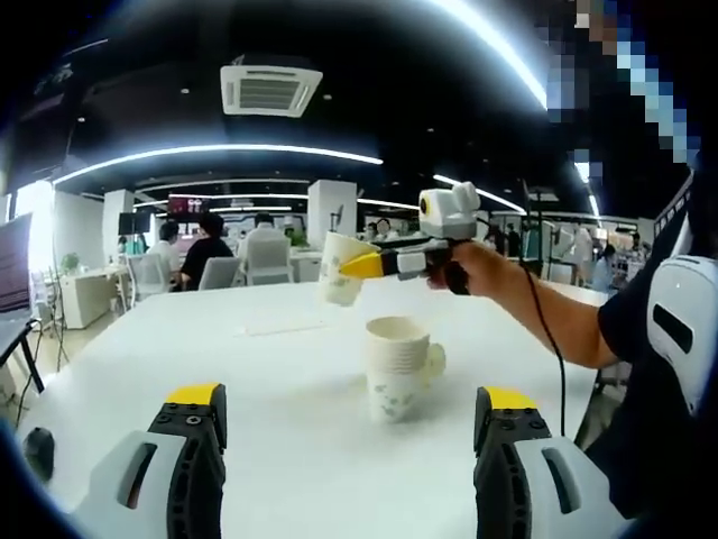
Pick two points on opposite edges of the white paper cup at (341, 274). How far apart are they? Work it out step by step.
Actual span ≈ 8.3 cm
Edges: (332, 302), (354, 238)
Apparent span = √((354 − 332)² + (302 − 238)²) = 68 px
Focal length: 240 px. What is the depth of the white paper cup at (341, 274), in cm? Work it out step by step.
Depth = focal length × actual span / apparent span = 240 × 8.3 / 68 = 29.3 cm
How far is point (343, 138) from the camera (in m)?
3.296
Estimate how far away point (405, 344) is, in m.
0.221
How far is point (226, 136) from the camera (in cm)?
280.5
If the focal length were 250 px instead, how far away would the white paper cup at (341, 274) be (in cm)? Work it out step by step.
Depth = focal length × actual span / apparent span = 250 × 8.3 / 68 = 30.5 cm
